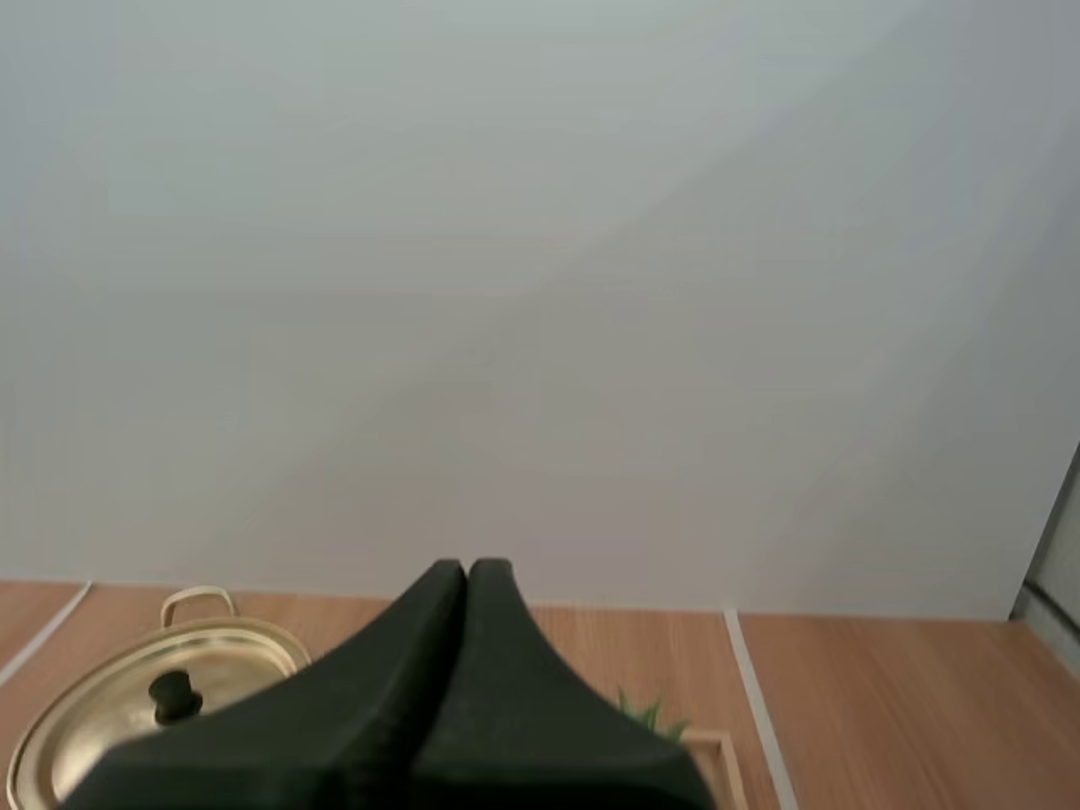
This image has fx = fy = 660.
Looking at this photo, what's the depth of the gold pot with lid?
397 mm.

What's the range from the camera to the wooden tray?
455 mm.

